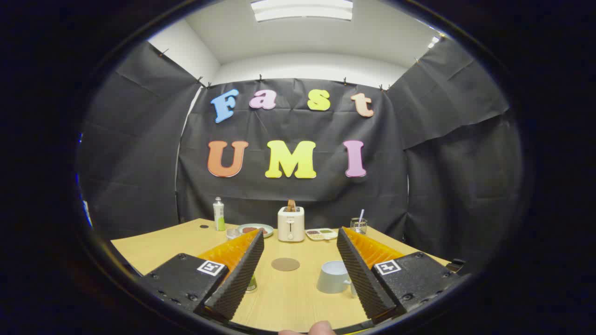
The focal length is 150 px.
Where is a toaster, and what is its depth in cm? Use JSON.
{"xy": [291, 224], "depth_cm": 61.3}
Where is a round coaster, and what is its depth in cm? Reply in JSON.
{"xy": [285, 264], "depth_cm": 38.9}
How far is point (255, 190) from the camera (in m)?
0.92
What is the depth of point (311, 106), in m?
1.02
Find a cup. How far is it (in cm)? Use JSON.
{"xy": [334, 277], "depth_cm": 22.5}
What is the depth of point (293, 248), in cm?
53.4
